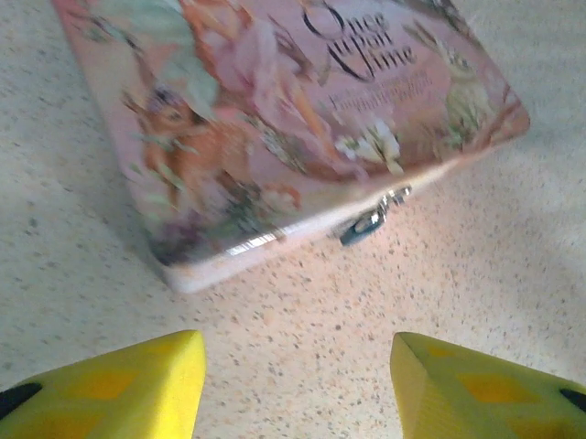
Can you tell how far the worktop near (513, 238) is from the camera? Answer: 303 mm
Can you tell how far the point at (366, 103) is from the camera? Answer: 194 mm
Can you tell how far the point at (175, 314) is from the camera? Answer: 211 mm
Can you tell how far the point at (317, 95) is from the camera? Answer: 187 mm
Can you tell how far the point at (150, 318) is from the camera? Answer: 207 mm
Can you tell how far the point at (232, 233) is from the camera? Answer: 148 mm
